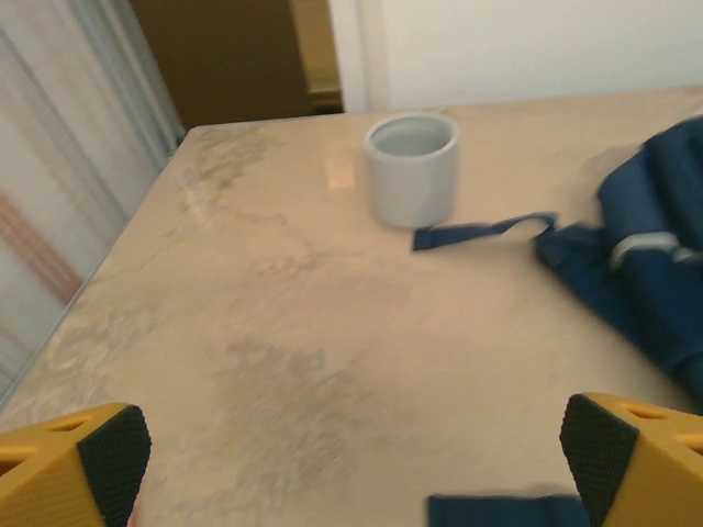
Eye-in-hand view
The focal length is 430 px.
how much behind point (82,418) is point (337,171)
37.1 centimeters
how much behind point (390,473) is point (499,65)
31.3 centimeters
how much behind point (657,451) is point (110,280)
31.7 centimeters
If I'm looking through this camera, how far away is point (249,417)?
27.0 centimeters
Say how far point (657,451) is from point (82,418).
10.1 centimeters
